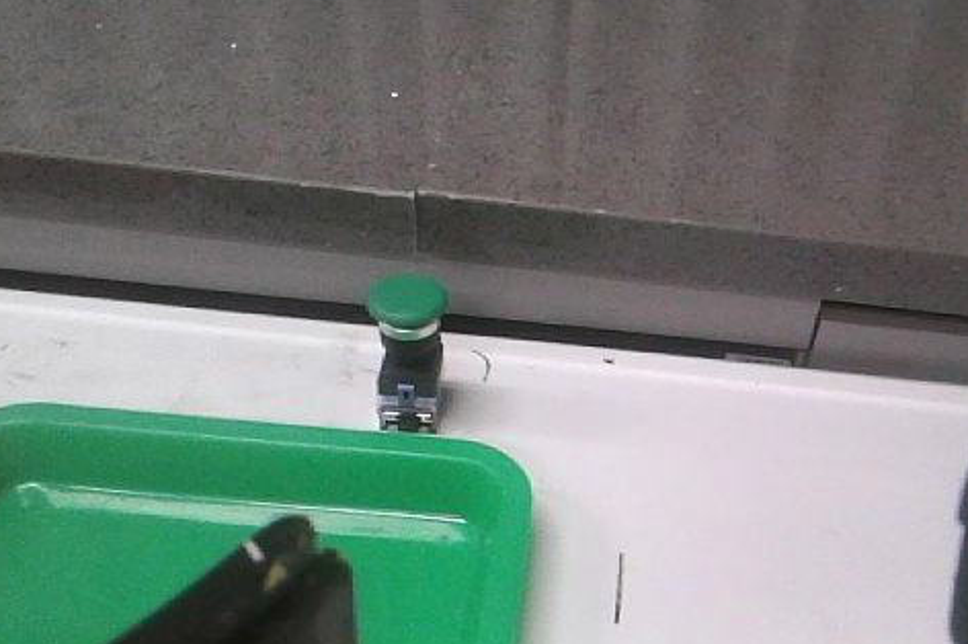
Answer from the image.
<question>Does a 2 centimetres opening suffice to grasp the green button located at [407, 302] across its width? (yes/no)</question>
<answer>no</answer>
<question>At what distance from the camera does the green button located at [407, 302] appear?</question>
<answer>48.0 centimetres</answer>
